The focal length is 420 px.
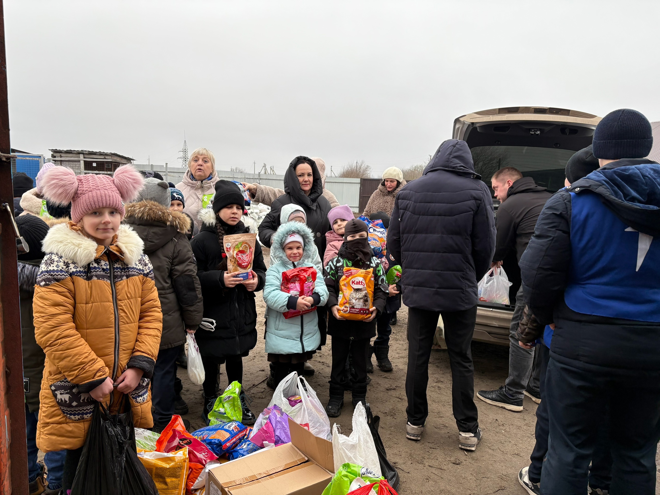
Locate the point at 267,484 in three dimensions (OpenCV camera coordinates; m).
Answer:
(-0.32, 1.21, 2.15)

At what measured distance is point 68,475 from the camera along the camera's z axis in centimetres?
215

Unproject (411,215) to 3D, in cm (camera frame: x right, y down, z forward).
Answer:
(62, -25, 324)

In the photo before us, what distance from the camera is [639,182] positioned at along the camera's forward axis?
1.84 metres

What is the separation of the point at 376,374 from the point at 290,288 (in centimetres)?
174

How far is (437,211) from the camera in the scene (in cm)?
310

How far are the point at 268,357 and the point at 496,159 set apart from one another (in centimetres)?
356

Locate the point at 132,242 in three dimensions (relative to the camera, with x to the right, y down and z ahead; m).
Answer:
(-1.06, -0.02, 2.25)

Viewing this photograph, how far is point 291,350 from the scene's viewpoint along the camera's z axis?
11.5ft

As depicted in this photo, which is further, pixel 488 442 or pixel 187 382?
pixel 187 382

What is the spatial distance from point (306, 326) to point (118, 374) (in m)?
1.68

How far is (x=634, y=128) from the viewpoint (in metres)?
2.02

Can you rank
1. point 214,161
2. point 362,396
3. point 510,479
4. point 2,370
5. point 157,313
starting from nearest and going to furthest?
point 2,370
point 157,313
point 510,479
point 362,396
point 214,161

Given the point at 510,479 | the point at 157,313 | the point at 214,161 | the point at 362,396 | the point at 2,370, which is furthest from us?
the point at 214,161

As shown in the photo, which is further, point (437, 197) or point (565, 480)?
point (437, 197)

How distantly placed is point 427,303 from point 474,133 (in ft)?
8.61

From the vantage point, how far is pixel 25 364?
240 centimetres

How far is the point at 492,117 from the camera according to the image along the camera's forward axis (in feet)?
14.2

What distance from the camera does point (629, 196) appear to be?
71.9 inches

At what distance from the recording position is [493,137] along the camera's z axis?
16.1 ft

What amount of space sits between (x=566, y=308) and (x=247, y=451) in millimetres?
1968

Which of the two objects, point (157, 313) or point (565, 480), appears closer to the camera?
point (565, 480)

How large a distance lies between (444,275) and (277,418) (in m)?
1.53
